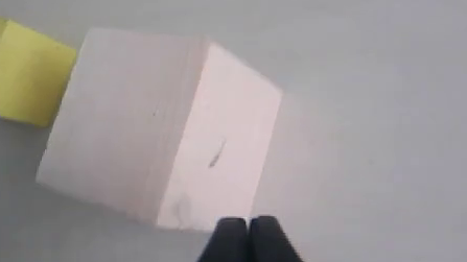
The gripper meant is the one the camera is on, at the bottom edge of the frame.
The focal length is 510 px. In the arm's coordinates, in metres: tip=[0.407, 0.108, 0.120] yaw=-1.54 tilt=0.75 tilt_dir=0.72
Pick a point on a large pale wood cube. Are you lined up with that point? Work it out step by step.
Large pale wood cube: pixel (163, 127)
Where the gripper would land if lowered vertically: (393, 239)
Error right in the image ≈ -0.079 m
Error up in the image ≈ 0.046 m
Image right, in the arm's axes = (cos(yaw), sin(yaw)) = (cos(-1.54), sin(-1.54)) = (0.031, -1.000)
Image up, in the arm's axes = (-sin(yaw), cos(yaw)) = (1.000, 0.031)
Move = error right · image right + error up · image up = -0.079 · (0.031, -1.000) + 0.046 · (1.000, 0.031) = (0.044, 0.080) m
Goal = tip + move = (0.407, 0.108) + (0.044, 0.080) = (0.451, 0.188) m
Distance to move = √(0.044² + 0.080²) = 0.091 m
Lined up (within 0.02 m)? 0.091 ≥ 0.02, so no
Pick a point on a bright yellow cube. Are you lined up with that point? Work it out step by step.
Bright yellow cube: pixel (0, 69)
Where the gripper would land if lowered vertically: (393, 239)
Error right in the image ≈ -0.240 m
Error up in the image ≈ 0.101 m
Image right, in the arm's axes = (cos(yaw), sin(yaw)) = (cos(-1.54), sin(-1.54)) = (0.031, -1.000)
Image up, in the arm's axes = (-sin(yaw), cos(yaw)) = (1.000, 0.031)
Move = error right · image right + error up · image up = -0.240 · (0.031, -1.000) + 0.101 · (1.000, 0.031) = (0.094, 0.243) m
Goal = tip + move = (0.407, 0.108) + (0.094, 0.243) = (0.501, 0.351) m
Distance to move = √(0.094² + 0.243²) = 0.261 m
Lined up (within 0.02 m)? 0.261 ≥ 0.02, so no
